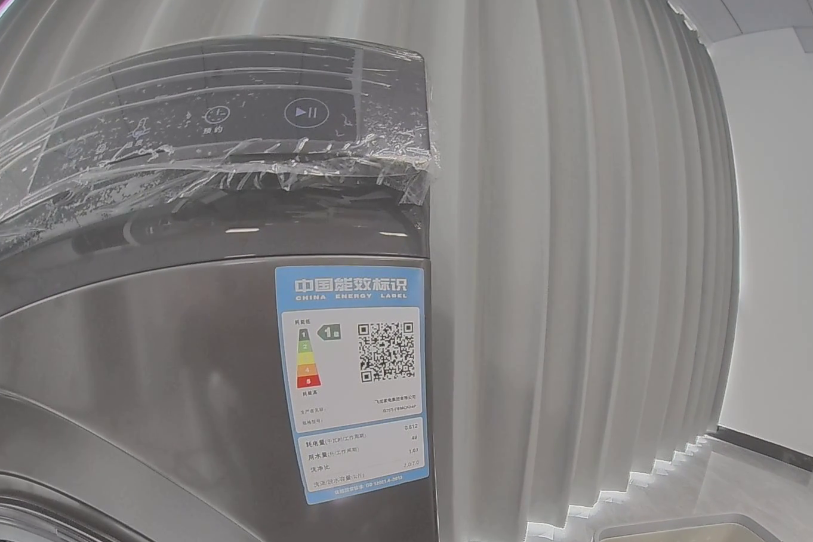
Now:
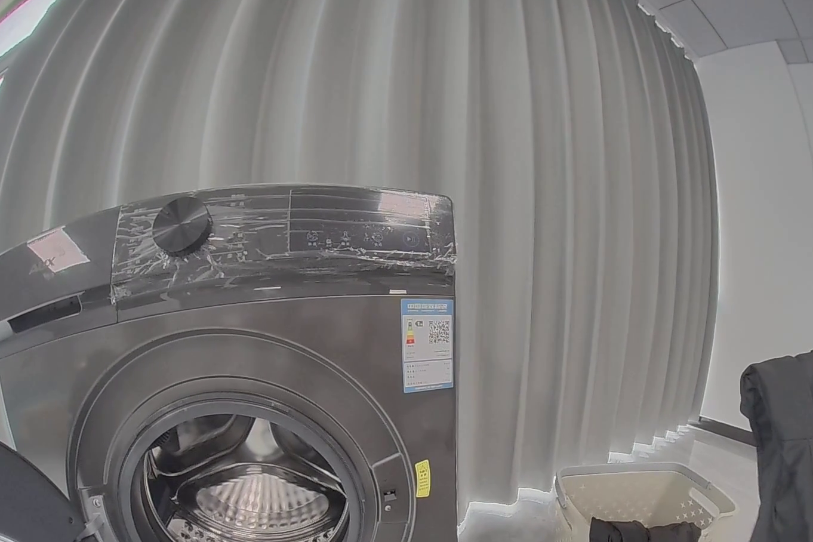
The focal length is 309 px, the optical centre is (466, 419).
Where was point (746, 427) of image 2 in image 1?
[769, 440]
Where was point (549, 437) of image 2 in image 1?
[565, 465]
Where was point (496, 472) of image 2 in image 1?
[501, 508]
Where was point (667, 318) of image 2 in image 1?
[692, 319]
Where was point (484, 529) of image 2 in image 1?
out of view
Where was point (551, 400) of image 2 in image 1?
[569, 419]
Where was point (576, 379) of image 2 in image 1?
[597, 392]
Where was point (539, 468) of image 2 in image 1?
[552, 500]
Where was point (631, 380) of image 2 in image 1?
[654, 390]
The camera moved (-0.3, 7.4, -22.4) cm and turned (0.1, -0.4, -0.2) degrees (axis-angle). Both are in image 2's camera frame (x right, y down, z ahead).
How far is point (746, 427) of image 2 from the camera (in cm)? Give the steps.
In image 1: (769, 440)
Lens distortion: too large to triangulate
Estimated depth ≈ 172.0 cm
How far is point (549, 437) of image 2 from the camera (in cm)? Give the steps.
In image 1: (565, 465)
Lens distortion: small
Without the rotation = (565, 465) rotated by (-0.1, 0.4, 0.2) degrees = (567, 466)
Shift in y = 466 - 437 = 29 px
Pixels from centre = 466 - 419 = 47 px
Depth = (focal length × move down - pixels from centre × move ahead) / shift = (309 × 7.4 - 47 × (-22.4)) / 29 = (2286.6 - (-1052.8)) / 29 = 3339.4 / 29 = 115.2 cm
